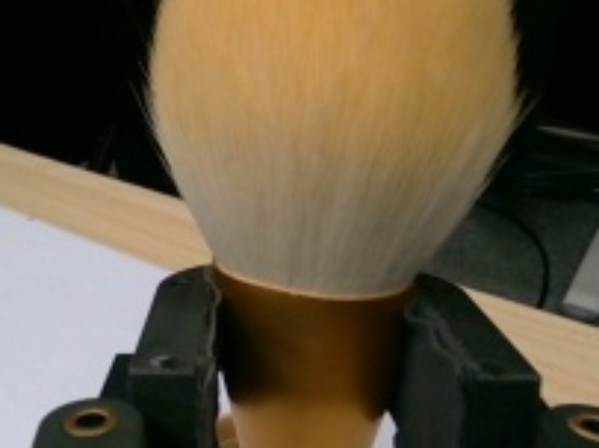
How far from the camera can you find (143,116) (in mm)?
1434

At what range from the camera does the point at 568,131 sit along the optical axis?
1851mm

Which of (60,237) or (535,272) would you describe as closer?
(60,237)

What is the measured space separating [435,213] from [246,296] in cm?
2.7

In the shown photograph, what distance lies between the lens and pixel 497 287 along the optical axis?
1408 millimetres

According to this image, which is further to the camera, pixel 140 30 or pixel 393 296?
pixel 140 30

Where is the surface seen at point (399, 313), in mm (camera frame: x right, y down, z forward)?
(14, 12, 89)

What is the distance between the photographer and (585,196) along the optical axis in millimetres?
1662

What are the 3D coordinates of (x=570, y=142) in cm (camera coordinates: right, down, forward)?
(73.8, -21.9, 184.8)

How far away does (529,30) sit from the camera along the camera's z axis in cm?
131.3

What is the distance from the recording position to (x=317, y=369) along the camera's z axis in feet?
0.286

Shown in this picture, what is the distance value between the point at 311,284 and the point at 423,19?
3.4cm

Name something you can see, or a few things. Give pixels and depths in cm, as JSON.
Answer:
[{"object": "makeup brush", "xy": [334, 107], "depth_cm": 7.0}]

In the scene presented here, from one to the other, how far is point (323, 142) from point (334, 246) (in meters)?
0.014

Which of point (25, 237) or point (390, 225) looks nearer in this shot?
point (390, 225)

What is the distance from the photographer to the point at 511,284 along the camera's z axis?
1.412 metres

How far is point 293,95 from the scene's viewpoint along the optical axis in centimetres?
7.0

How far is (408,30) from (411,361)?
0.043 meters
